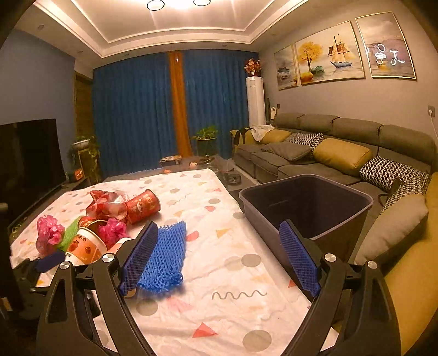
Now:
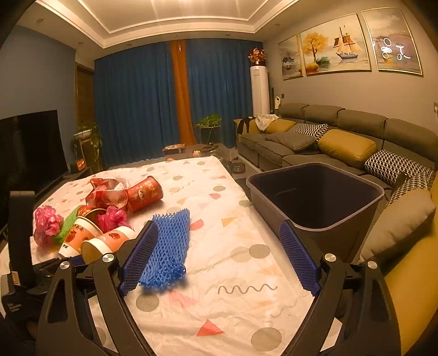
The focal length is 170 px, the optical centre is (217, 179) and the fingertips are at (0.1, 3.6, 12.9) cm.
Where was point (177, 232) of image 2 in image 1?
[174, 243]
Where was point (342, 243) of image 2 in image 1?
[334, 250]
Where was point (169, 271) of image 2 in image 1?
[167, 278]
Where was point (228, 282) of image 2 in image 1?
[222, 289]
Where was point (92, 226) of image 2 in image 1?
[94, 236]
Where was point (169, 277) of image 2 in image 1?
[167, 284]
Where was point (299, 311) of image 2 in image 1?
[288, 315]
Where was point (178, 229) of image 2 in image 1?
[175, 240]
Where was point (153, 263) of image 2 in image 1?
[152, 271]
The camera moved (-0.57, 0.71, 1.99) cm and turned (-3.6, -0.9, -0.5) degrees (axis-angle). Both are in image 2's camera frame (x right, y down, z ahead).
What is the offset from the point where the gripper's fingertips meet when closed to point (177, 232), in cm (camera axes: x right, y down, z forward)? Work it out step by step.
In image 1: (174, 243)
Lens distortion: small
Corrected for the turn = (174, 243) rotated by (3.6, 0.9, 0.5) degrees = (177, 231)
Disparity in y = 231 - 232 = -1 px, too small to triangulate
Depth ≈ 28.1 cm
Right of the camera ≈ -7.0 cm
Down from the camera ≈ 9.2 cm
From the fingertips = (right, down, depth) - fingertips = (-7.0, 9.2, 28.1) - (0.1, 3.6, 12.9) = (-7.1, 5.6, 15.2) cm
Between the fingers? no
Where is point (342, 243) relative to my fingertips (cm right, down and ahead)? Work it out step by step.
In image 1: (334, 250)
Lens distortion: too large to triangulate
Depth ≈ 19.5 cm
Right of the camera ≈ 19.1 cm
Down from the camera ≈ 9.8 cm
From the fingertips = (right, down, depth) - fingertips = (19.1, 9.8, 19.5) - (0.1, 3.6, 12.9) = (19.0, 6.2, 6.6) cm
Between the fingers? no
